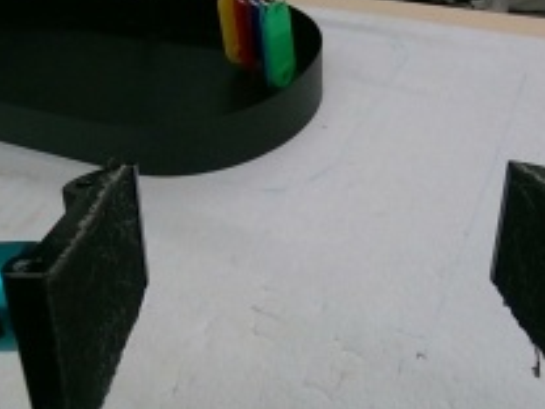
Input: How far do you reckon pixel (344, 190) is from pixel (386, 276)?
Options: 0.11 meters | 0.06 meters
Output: 0.06 meters
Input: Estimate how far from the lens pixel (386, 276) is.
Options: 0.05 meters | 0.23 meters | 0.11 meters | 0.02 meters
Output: 0.23 meters
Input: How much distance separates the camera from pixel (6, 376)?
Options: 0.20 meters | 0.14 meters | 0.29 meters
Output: 0.20 meters
